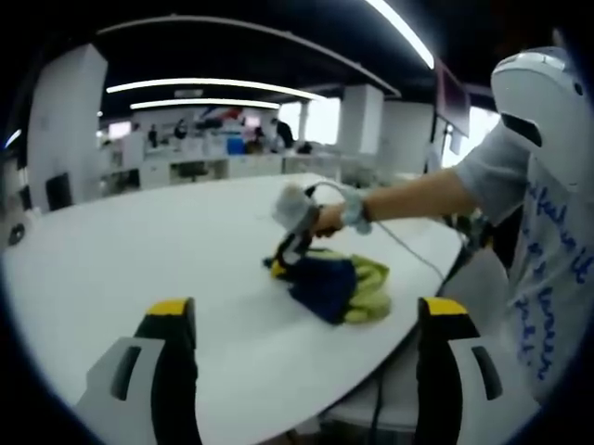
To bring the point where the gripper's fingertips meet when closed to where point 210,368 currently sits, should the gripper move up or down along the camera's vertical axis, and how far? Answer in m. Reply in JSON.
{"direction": "down", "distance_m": 0.166}

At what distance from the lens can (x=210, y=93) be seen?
4.946 meters

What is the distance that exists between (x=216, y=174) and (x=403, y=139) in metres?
4.470

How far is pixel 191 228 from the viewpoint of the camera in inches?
22.06

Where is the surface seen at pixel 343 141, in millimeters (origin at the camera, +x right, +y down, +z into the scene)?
(979, -1904, 4620)

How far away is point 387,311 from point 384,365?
124mm

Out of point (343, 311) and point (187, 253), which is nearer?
point (343, 311)

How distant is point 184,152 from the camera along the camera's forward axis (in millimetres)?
1980

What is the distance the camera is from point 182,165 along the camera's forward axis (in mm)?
2750

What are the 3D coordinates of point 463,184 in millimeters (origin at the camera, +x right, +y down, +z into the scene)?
(253, -53, 236)

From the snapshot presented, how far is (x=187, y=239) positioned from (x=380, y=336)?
0.538 metres

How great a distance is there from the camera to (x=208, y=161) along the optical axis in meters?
3.000

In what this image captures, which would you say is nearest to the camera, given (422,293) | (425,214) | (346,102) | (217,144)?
(425,214)

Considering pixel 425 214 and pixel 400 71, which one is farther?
pixel 400 71

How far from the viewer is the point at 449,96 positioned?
68.7cm

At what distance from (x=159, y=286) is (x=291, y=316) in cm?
28.8

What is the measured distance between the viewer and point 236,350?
237mm

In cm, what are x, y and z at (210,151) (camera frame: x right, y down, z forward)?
(-121.4, -85.0, 223.8)

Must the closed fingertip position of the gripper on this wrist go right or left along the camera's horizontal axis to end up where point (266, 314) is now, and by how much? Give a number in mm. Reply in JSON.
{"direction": "left", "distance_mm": 64}

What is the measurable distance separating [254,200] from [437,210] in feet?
2.399

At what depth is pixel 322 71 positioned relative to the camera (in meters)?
3.770

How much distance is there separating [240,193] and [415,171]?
475.6 centimetres

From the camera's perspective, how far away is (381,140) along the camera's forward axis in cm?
487.9

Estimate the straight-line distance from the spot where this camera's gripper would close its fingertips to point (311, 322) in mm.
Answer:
231

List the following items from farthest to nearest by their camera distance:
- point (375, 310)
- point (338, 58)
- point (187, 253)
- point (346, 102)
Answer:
1. point (346, 102)
2. point (338, 58)
3. point (187, 253)
4. point (375, 310)

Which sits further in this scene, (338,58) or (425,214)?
(338,58)

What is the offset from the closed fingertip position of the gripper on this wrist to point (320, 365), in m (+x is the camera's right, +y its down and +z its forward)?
(0.026, 0.169, 0.107)
